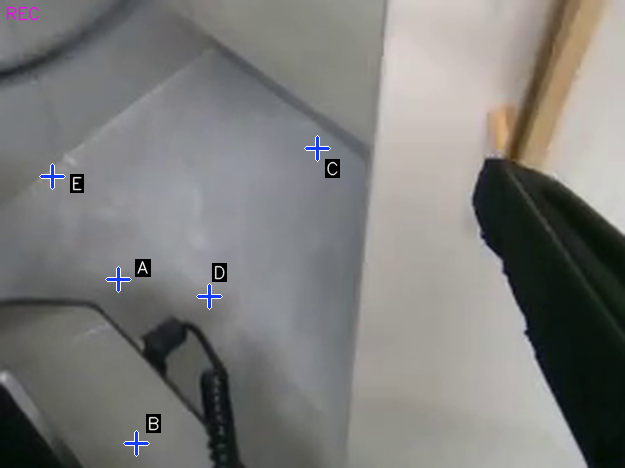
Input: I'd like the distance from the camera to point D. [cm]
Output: ~88.3 cm.
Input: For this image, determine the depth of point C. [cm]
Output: ~98.1 cm.
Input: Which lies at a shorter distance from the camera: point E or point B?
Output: Point B.
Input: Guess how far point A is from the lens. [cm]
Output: ~89.9 cm.
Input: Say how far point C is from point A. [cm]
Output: ~29.7 cm.
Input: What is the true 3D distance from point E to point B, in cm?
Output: ~42.7 cm.
